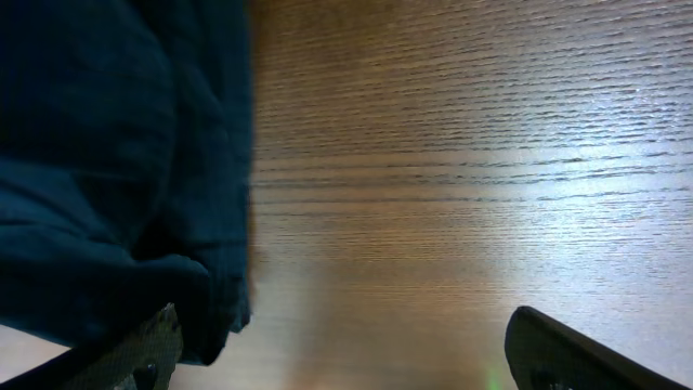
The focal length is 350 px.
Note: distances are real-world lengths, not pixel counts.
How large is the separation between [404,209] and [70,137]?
6.10 inches

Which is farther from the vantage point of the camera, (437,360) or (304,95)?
(437,360)

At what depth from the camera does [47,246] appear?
18.8cm

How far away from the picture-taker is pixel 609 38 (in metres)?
0.11

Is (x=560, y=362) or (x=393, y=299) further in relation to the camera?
(x=393, y=299)

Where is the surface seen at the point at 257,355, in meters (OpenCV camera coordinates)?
(-0.077, 0.144, 0.312)

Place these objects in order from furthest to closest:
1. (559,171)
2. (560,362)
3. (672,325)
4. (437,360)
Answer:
(437,360)
(672,325)
(559,171)
(560,362)

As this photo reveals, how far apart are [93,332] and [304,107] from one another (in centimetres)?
21.0

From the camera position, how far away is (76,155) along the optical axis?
6.21 inches

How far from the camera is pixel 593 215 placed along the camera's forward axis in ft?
0.53

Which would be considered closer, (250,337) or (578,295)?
(578,295)

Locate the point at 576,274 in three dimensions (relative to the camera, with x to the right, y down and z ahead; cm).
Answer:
(12.5, 4.3, 18.7)

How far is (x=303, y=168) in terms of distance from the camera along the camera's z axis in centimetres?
16.5

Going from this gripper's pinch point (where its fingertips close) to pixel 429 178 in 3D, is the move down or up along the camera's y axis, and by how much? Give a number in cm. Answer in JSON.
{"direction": "up", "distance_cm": 4.2}

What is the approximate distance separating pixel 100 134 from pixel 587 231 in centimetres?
22.8

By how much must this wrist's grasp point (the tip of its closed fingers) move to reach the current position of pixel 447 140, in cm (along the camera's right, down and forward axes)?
(4.3, -5.7, 5.1)

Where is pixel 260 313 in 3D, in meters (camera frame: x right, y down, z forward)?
(-0.062, 0.089, 0.261)

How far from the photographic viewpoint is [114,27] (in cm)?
12.7

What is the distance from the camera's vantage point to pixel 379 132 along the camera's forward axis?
5.81 inches

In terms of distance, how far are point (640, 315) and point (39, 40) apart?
323mm

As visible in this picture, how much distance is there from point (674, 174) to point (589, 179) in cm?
3.0

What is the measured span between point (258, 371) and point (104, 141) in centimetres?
26.5

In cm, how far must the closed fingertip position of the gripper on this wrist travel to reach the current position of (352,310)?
15.2

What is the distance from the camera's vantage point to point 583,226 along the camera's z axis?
0.17 meters

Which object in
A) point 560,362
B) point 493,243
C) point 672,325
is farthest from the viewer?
point 672,325

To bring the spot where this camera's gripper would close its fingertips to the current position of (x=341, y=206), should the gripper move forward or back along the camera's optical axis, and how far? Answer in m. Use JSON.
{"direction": "forward", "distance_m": 0.083}

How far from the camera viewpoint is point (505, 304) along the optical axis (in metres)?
0.21
